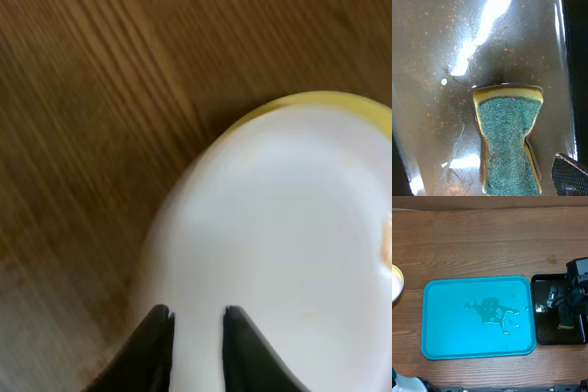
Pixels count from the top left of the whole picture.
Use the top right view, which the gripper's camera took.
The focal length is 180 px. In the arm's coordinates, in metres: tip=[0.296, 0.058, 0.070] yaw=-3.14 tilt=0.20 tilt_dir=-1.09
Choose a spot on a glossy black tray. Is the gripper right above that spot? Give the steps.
Glossy black tray: pixel (419, 81)
Spot straight below the gripper: (474, 115)
Error right in the picture ≈ -0.052 m
Error up in the picture ≈ 0.030 m
Picture right, in the arm's axes = (cos(yaw), sin(yaw)) = (cos(-3.14), sin(-3.14)) = (-1.000, -0.002)
Picture up, in the arm's axes = (-sin(yaw), cos(yaw)) = (0.002, -1.000)
Move = error right × picture right + error up × picture up = -0.052 × (-1.000, -0.002) + 0.030 × (0.002, -1.000) = (0.052, -0.030) m
Goal = tip + move = (0.296, 0.058) + (0.052, -0.030) = (0.348, 0.028) m
Length of the move = √(0.052² + (-0.030)²) = 0.060 m
Lined up (within 0.02 m)? 0.060 ≥ 0.02, so no
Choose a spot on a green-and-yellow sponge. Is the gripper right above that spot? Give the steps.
Green-and-yellow sponge: pixel (508, 135)
Spot straight below the gripper: (474, 115)
Error right in the picture ≈ 0.029 m
Error up in the picture ≈ -0.010 m
Picture right, in the arm's axes = (cos(yaw), sin(yaw)) = (cos(-3.14), sin(-3.14)) = (-1.000, -0.002)
Picture up, in the arm's axes = (-sin(yaw), cos(yaw)) = (0.002, -1.000)
Move = error right × picture right + error up × picture up = 0.029 × (-1.000, -0.002) + (-0.010) × (0.002, -1.000) = (-0.029, 0.010) m
Goal = tip + move = (0.296, 0.058) + (-0.029, 0.010) = (0.267, 0.068) m
Length of the move = √((-0.029)² + 0.010²) = 0.031 m
Lined up (within 0.02 m)? 0.031 ≥ 0.02, so no
